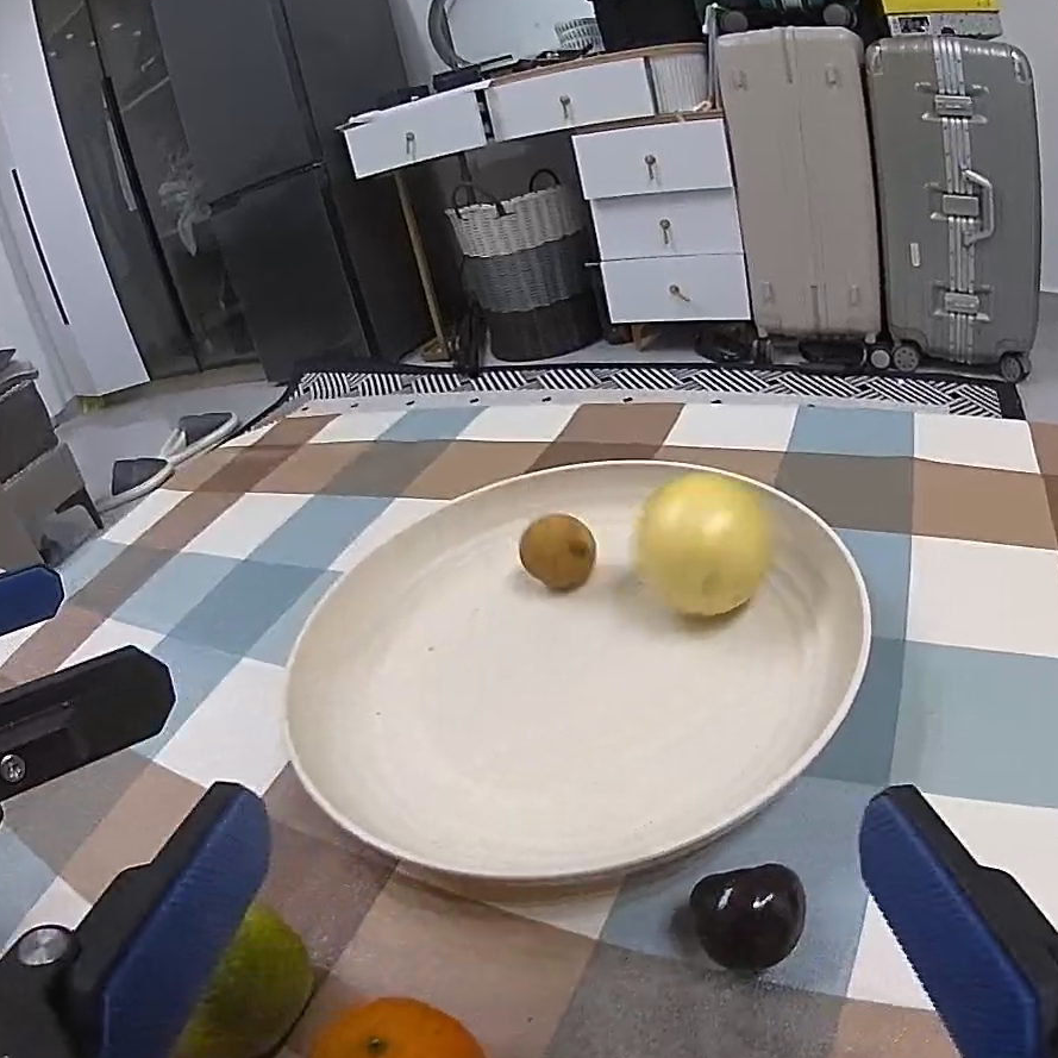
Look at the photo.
estimated depth of the small brown fruit at pixel (556, 549) (inches) = 11
depth reading for the yellow round fruit at pixel (705, 544) (inches) = 9
foreground pick, the cream plate vs the green-yellow fruit at pixel (252, 981) = green-yellow fruit
the dark plum range from camera (inches) = 6
